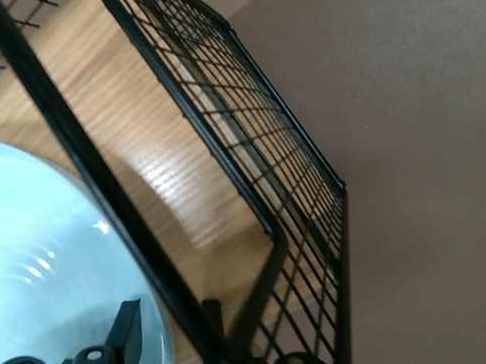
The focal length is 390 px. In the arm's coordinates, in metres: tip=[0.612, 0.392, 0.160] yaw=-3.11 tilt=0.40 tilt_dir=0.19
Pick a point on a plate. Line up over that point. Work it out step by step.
Plate: at (0, 264)
Going straight down, the gripper lands at: (170, 322)
Offset right in the picture: about -0.088 m
Offset up in the picture: about 0.016 m
Picture right, in the arm's axes = (cos(yaw), sin(yaw)) = (cos(-3.11), sin(-3.11)) = (-1.000, -0.032)
Picture up, in the arm's axes = (-sin(yaw), cos(yaw)) = (0.032, -1.000)
Move = offset right * picture right + offset up * picture up = -0.088 * (-1.000, -0.032) + 0.016 * (0.032, -1.000) = (0.089, -0.013) m
Goal = tip + move = (0.612, 0.392) + (0.089, -0.013) = (0.701, 0.379) m
Distance to move = sqrt(0.089^2 + (-0.013)^2) = 0.090 m
Lined up already (within 0.02 m)? 0.090 >= 0.02, so no
